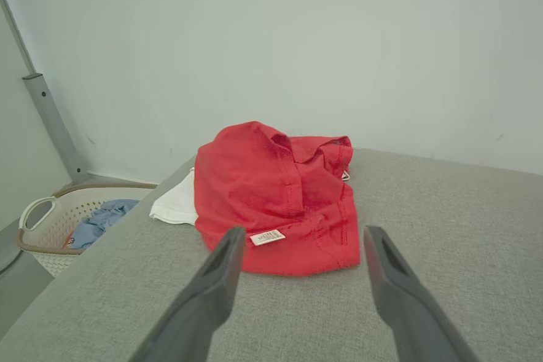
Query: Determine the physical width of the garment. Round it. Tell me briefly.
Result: The garment measures 7 in across.
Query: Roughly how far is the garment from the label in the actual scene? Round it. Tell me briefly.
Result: The distance of the garment from the label is about 2 in.
